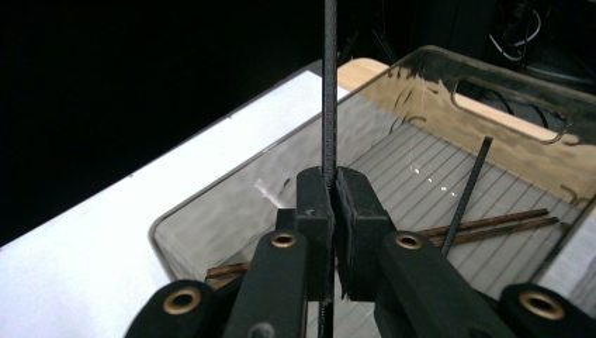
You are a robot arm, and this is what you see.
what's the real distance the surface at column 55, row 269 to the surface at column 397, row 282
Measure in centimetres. Close to 30.4 centimetres.
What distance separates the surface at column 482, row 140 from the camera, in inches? 10.4 inches, roughly.
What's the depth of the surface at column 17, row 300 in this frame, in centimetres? The depth is 24.4 centimetres.
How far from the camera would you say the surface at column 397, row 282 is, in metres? Estimated at 0.062 metres.
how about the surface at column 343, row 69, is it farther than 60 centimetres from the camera No
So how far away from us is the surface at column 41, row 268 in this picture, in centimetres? About 26.0 centimetres from the camera.
